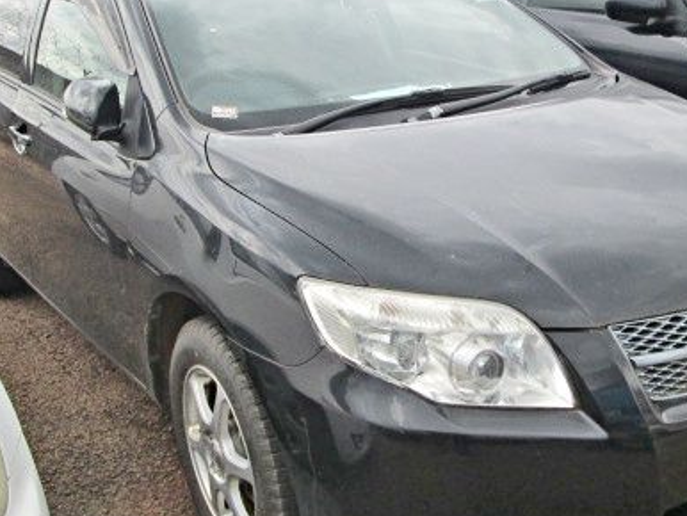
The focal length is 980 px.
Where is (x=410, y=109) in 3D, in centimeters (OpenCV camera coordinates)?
(19, -43, 281)

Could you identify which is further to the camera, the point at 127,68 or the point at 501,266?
the point at 127,68

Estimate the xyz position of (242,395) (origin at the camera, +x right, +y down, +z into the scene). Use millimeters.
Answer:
(-225, 311, 2245)

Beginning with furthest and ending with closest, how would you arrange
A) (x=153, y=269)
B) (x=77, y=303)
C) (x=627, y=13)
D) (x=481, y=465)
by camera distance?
1. (x=627, y=13)
2. (x=77, y=303)
3. (x=153, y=269)
4. (x=481, y=465)

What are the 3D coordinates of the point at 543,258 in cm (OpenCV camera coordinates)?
(42, 0, 204)

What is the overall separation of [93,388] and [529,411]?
2.14 m

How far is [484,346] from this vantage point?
1.94m

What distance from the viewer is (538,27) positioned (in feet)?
11.4

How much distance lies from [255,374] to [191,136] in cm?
74

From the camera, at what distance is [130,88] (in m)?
2.84

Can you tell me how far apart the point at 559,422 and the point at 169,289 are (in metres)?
1.09

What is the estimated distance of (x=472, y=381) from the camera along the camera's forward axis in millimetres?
1926

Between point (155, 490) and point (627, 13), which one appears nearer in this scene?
point (155, 490)

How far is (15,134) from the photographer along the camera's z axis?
140 inches

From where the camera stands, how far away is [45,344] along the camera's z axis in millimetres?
4057

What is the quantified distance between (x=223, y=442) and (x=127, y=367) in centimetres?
66

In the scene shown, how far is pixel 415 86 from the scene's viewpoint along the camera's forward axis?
2.94 metres

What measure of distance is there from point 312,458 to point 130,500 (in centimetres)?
106

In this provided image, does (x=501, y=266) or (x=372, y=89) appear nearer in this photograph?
(x=501, y=266)

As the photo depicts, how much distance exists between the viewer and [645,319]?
1.96 meters

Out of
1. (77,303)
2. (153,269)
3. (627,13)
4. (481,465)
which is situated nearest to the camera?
(481,465)

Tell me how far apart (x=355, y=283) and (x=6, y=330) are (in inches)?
104

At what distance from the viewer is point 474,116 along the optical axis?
2.75 m
